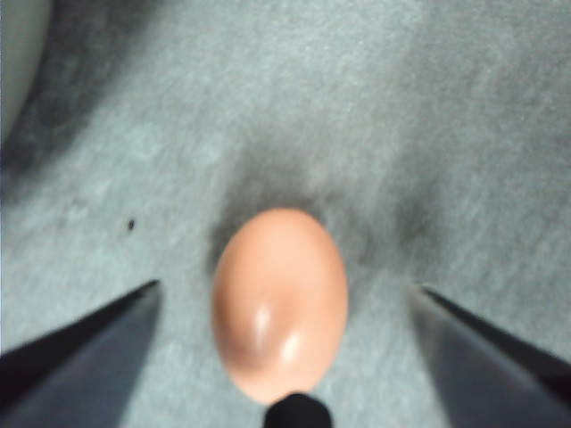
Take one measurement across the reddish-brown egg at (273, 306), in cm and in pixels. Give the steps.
Actual span: about 4.2 cm
Endpoints: (211, 306), (347, 306)
Apparent span = 347 - 211 = 136 px
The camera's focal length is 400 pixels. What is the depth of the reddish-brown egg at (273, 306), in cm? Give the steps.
Depth = focal length * actual span / apparent span = 400 * 4.2 / 136 = 12.4 cm
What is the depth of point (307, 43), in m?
0.15
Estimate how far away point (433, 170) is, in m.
0.14
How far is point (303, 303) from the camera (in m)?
0.11
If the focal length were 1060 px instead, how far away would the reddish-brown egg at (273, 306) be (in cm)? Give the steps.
Depth = focal length * actual span / apparent span = 1060 * 4.2 / 136 = 32.7 cm
